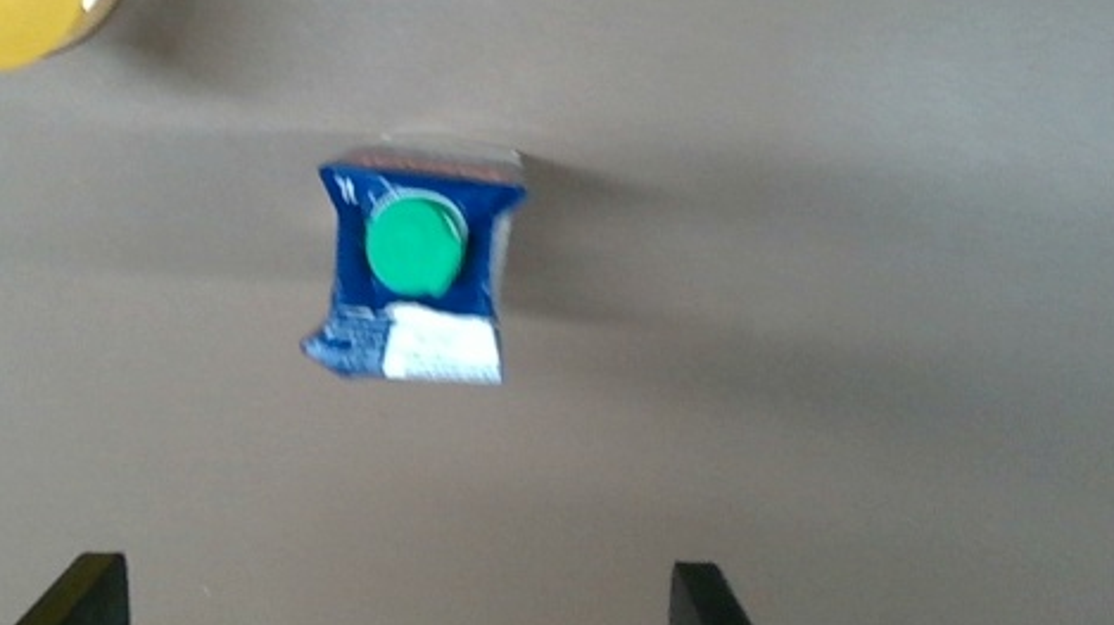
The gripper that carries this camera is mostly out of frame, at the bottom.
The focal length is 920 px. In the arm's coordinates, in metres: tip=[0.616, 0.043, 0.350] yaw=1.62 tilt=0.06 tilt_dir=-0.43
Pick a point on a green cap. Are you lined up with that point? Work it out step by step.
Green cap: pixel (416, 231)
Where the gripper would land: (458, 286)
Error right in the image ≈ -0.006 m
Error up in the image ≈ 0.053 m
Image right, in the arm's axes = (cos(yaw), sin(yaw)) = (cos(1.62), sin(1.62)) = (-0.049, 0.999)
Image up, in the arm's axes = (-sin(yaw), cos(yaw)) = (-0.999, -0.049)
Move = error right × image right + error up × image up = -0.006 × (-0.049, 0.999) + 0.053 × (-0.999, -0.049) = (-0.053, -0.009) m
Target = tip + move = (0.616, 0.043) + (-0.053, -0.009) = (0.563, 0.034) m
Length of the move = √((-0.053)² + (-0.009)²) = 0.054 m
Lined up (within 0.02 m)? 0.054 ≥ 0.02, so no
